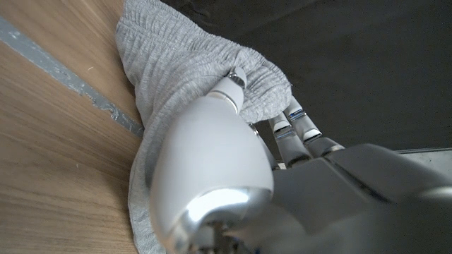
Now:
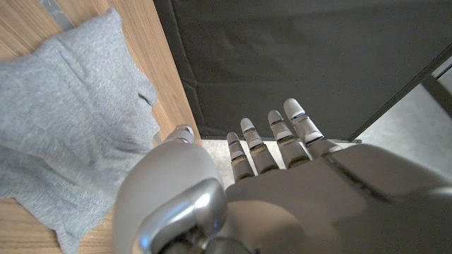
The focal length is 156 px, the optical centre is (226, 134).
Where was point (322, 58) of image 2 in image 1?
[400, 67]
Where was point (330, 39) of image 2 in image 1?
[409, 45]
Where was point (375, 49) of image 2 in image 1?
out of view
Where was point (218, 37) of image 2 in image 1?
hidden
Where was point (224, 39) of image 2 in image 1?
hidden
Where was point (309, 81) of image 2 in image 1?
[384, 95]
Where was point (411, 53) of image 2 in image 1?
out of view
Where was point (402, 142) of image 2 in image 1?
out of view
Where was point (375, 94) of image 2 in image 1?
out of view
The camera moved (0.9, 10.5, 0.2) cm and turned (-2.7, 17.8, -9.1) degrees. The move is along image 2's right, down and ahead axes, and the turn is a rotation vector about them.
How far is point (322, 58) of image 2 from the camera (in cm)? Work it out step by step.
In image 1: (400, 67)
Lens distortion: small, but non-square pixels can throw off triangulation
Estimated depth ≈ 47.8 cm
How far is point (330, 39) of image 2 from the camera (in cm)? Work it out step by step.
In image 1: (409, 45)
Lens distortion: small, but non-square pixels can throw off triangulation
Estimated depth ≈ 43.4 cm
